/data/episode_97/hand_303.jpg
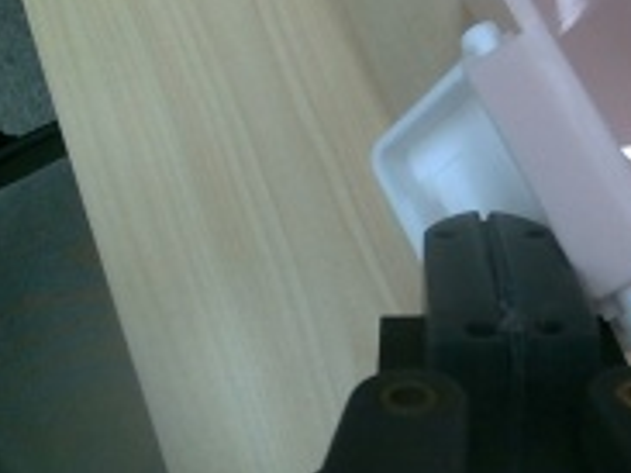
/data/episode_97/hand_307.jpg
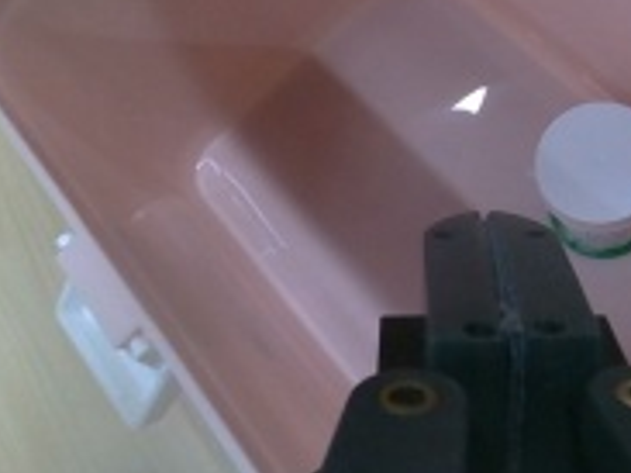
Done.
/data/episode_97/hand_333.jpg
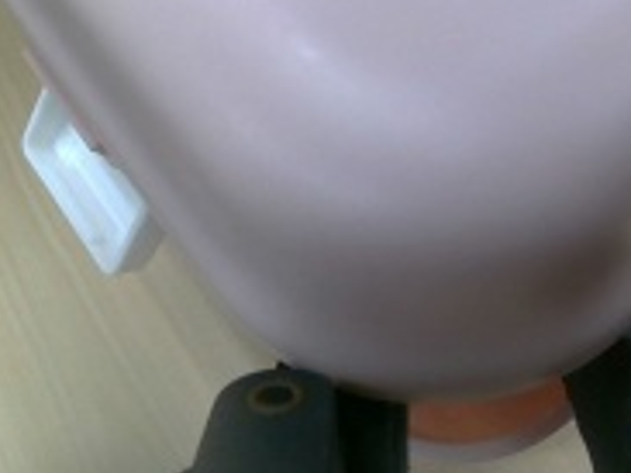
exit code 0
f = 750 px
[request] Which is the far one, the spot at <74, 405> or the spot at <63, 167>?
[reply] spot at <74, 405>
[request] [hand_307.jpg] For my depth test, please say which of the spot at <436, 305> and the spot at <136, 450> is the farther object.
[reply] spot at <136, 450>
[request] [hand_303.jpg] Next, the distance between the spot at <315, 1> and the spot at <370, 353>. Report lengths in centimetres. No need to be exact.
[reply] 11
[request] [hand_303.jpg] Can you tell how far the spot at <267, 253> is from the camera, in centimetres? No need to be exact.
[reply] 24
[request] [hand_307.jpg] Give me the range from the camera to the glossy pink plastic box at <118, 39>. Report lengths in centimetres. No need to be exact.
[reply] 28
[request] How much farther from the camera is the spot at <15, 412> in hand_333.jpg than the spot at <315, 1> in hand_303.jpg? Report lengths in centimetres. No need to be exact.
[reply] 5
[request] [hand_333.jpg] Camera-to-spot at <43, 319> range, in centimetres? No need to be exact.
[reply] 30
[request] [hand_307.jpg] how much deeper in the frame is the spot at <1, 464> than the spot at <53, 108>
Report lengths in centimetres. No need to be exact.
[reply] 7
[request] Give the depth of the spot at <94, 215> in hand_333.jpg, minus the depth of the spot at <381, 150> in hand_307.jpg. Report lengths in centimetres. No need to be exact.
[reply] -14
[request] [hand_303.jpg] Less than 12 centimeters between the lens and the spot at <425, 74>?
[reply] no
